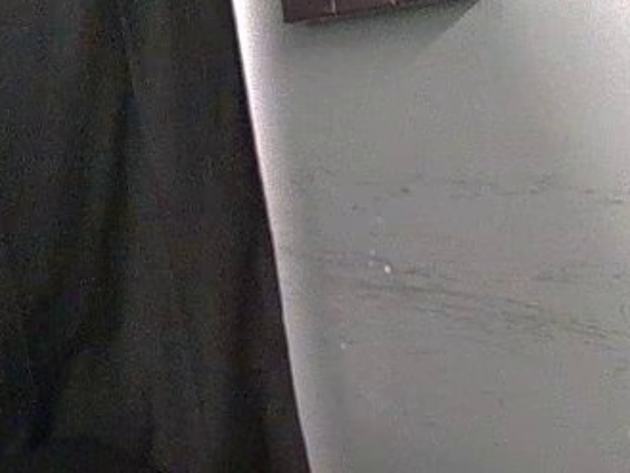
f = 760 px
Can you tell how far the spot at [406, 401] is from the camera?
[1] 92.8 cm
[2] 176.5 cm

1

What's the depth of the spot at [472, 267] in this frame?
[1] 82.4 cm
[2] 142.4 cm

1

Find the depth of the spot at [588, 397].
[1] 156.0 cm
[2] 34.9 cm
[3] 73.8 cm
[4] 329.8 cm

3

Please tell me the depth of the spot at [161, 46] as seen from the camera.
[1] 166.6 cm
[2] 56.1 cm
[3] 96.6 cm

3

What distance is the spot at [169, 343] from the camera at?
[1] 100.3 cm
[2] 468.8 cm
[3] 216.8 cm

1

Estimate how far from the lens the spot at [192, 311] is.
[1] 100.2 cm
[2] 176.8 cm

1

